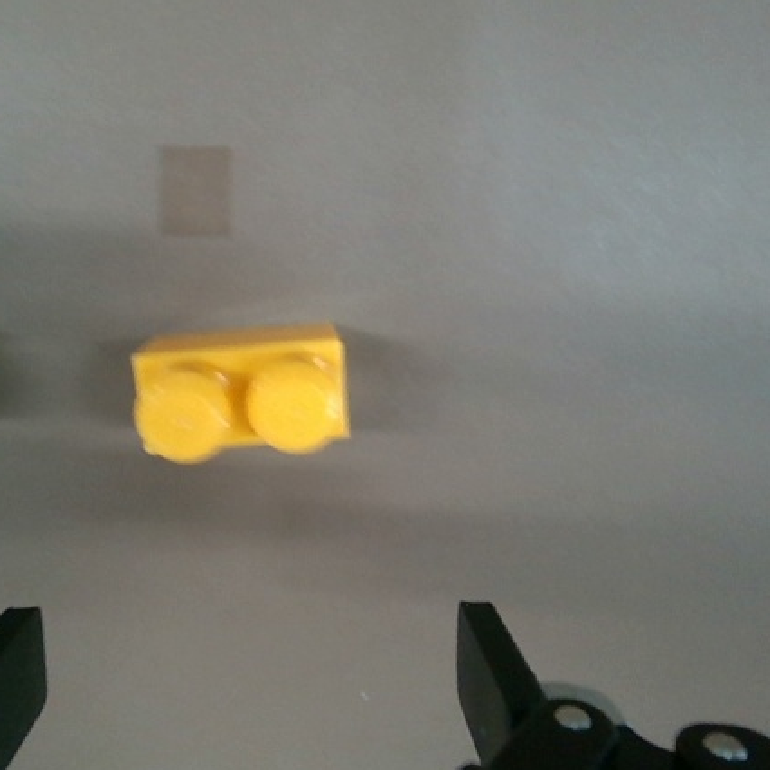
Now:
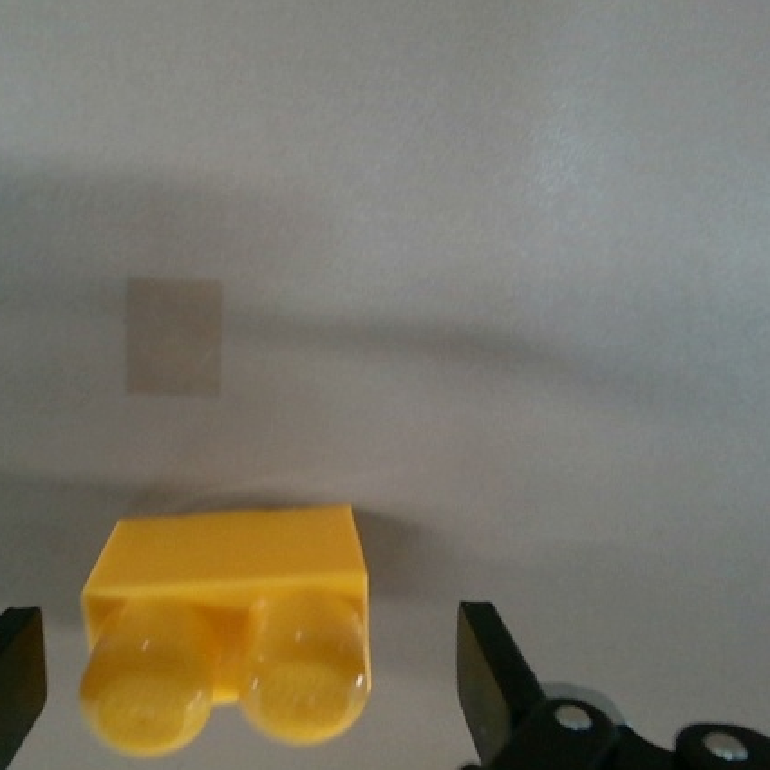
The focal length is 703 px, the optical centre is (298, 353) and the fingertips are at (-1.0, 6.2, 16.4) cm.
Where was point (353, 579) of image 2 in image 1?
[328, 345]
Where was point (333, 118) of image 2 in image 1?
[308, 20]
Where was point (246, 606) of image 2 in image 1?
[251, 365]
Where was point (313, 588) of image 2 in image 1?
[299, 351]
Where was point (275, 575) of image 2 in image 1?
[271, 343]
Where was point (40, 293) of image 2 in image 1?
[92, 159]
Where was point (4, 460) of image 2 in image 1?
[69, 290]
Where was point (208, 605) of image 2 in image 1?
[222, 367]
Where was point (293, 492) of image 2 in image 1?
[290, 312]
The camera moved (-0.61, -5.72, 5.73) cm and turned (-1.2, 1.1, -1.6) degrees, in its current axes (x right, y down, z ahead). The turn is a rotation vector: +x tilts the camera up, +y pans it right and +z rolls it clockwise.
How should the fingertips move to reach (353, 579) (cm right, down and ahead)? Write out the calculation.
Same point in image 1: (328, 345)
Lens distortion: small
Corrected for the turn = (328, 345) rotated by (1.2, -1.1, 1.6) degrees = (315, 331)
Parallax in y = 331 - 579 = -248 px
Pixels from centre = 331 - 353 = -22 px
Depth = (focal length * move down - pixels from centre * move ahead) / parallax = (703 * (-5.72) - (-22) * 5.73) / (-248) = (-4021.16 - (-126.06)) / (-248) = -3895.1 / (-248) = 15.7 cm
Right of the camera = (x - centre x) * depth / focal length = (353 - 298) * 15.7 / 703 = 1.2 cm
Down from the camera = (y - centre y) * depth / focal length = (579 - 353) * 15.7 / 703 = 5.0 cm
Offset = (right, down, depth) - fingertips = (1.2, 5.0, 15.7) - (-1.0, 6.2, 16.4) = (2.2, -1.2, -0.7) cm
Would closing now pinch that exact spot? maybe
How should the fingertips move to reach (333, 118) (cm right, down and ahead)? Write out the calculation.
Same point in image 1: (308, 20)
Lens distortion: small
Corrected for the turn = (308, 20) rotated by (1.2, -1.1, 1.6) degrees = (304, 2)
Parallax in y = 2 - 118 = -116 px
Pixels from centre = 2 - 353 = -351 px
Depth = (focal length * move down - pixels from centre * move ahead) / parallax = (703 * (-5.72) - (-351) * 5.73) / (-116) = (-4021.16 - (-2011.23)) / (-116) = -2009.93 / (-116) = 17.3 cm
Right of the camera = (x - centre x) * depth / focal length = (333 - 298) * 17.3 / 703 = 0.9 cm
Down from the camera = (y - centre y) * depth / focal length = (118 - 353) * 17.3 / 703 = -5.8 cm
Offset = (right, down, depth) - fingertips = (0.9, -5.8, 17.3) - (-1.0, 6.2, 16.4) = (1.9, -12.0, 0.9) cm
Would closing now pinch that exact spot? no
